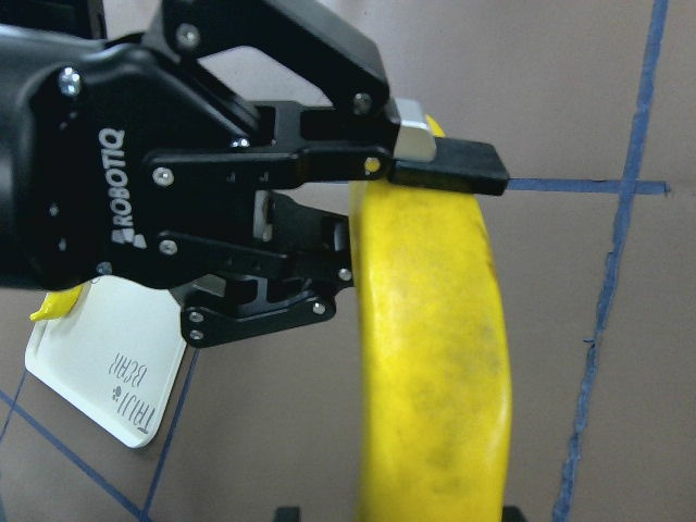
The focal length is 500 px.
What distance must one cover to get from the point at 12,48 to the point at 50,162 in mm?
29

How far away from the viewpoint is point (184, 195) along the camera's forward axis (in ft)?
0.47

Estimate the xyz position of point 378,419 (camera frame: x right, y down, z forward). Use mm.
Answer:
(7, 37, 116)

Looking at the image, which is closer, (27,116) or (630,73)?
(27,116)

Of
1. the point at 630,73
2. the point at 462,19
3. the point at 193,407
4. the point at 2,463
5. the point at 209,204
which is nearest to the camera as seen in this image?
the point at 209,204

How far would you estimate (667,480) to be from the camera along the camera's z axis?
288mm

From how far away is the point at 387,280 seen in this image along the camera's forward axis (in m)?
0.13

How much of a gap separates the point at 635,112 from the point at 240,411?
42.8cm

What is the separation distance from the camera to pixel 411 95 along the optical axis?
491 mm

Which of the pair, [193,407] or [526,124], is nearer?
[526,124]

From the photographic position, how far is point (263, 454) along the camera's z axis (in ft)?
1.53

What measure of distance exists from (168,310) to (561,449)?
0.47 meters

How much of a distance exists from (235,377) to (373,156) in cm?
42.4

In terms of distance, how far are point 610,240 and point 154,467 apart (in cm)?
50.2

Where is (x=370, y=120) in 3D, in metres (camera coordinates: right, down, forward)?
(0.006, -0.039, 0.140)

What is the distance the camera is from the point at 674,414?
29.5 cm

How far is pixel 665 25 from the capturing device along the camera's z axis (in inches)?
14.39

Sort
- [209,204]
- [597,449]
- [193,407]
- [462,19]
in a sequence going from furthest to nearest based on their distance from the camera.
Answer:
[193,407]
[462,19]
[597,449]
[209,204]

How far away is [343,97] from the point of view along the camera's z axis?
5.36 inches

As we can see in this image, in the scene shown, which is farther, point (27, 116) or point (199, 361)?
point (199, 361)

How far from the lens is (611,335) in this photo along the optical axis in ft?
1.07

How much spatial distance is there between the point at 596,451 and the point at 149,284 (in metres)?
0.29

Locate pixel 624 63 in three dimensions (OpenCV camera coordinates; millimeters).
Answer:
(206, -147, 375)
